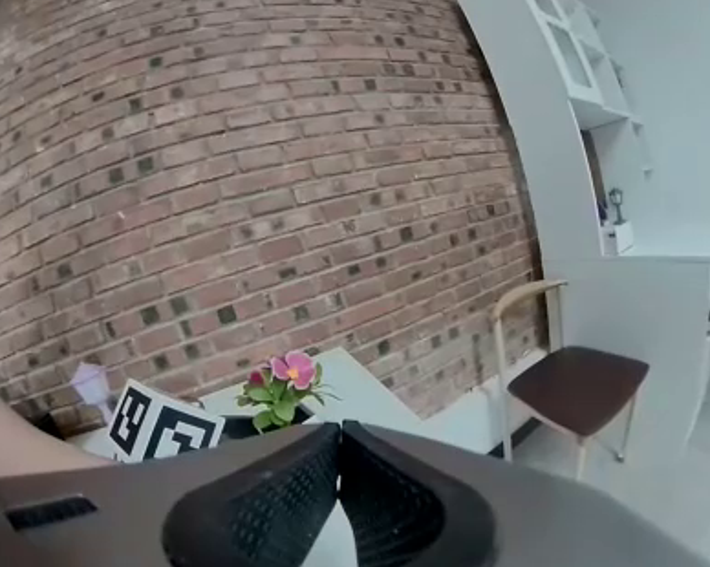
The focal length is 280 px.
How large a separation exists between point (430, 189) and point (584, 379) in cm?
77.0

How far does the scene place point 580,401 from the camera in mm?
621

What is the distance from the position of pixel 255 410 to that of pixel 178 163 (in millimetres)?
593

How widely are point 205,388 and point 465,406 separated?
84.1cm

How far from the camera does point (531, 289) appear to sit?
2.808 ft

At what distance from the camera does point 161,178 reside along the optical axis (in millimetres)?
555

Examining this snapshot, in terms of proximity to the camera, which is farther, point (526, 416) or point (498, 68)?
point (526, 416)

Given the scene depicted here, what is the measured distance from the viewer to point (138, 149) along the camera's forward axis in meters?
0.527

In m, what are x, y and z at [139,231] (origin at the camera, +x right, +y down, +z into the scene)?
(-0.505, -0.125, 0.545)

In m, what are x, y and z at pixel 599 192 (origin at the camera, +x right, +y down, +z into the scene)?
(0.892, -0.334, 0.795)

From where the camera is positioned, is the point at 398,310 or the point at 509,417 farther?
the point at 509,417

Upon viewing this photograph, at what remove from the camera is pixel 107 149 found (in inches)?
19.52

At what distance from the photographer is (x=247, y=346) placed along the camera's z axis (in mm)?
650

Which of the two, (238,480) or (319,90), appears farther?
(319,90)

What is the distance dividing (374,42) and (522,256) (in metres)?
0.932

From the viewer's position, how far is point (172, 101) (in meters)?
0.545

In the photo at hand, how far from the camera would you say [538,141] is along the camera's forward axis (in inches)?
30.80

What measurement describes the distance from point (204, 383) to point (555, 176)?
4.008ft

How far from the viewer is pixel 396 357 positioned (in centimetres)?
80.3

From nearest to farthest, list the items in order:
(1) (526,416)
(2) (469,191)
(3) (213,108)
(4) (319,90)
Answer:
1. (3) (213,108)
2. (4) (319,90)
3. (2) (469,191)
4. (1) (526,416)

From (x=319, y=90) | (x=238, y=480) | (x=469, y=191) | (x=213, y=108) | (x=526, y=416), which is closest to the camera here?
(x=238, y=480)

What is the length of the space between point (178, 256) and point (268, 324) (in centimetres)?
27.3

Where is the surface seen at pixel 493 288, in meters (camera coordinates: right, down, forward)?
(0.497, 0.015, 0.935)
